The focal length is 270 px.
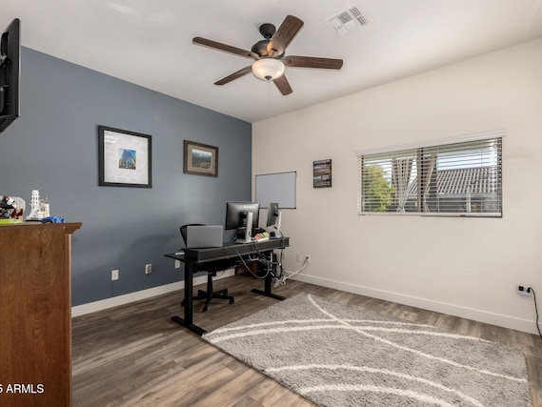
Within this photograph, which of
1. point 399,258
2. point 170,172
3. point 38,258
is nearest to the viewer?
point 38,258

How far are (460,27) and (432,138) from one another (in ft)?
3.66

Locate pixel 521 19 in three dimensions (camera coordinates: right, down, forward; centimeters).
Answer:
(212, -155, 217)

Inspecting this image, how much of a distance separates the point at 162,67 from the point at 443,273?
3.94m

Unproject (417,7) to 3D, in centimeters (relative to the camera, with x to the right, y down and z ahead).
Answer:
(116, -154, 205)

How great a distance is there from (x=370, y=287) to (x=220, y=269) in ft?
6.53

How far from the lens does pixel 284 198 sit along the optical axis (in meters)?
4.57

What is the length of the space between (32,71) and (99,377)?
2903 millimetres

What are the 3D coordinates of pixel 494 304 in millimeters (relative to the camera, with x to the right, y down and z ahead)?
(2286, 1031, 2633)

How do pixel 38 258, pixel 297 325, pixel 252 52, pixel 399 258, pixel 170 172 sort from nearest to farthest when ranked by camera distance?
pixel 38 258
pixel 252 52
pixel 297 325
pixel 399 258
pixel 170 172

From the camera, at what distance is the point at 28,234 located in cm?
116

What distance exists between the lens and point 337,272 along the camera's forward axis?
12.6ft

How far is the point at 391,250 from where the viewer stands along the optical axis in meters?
3.34

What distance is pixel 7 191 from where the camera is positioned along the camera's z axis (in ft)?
8.58

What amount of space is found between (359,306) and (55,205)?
355 cm

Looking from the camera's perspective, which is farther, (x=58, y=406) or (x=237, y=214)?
(x=237, y=214)

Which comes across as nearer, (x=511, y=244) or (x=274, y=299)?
(x=511, y=244)

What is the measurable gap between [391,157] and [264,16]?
2.22 meters

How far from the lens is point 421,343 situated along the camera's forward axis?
90.1 inches

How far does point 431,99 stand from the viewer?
305 centimetres

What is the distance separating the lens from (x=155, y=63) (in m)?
2.99

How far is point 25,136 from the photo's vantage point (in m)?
2.72
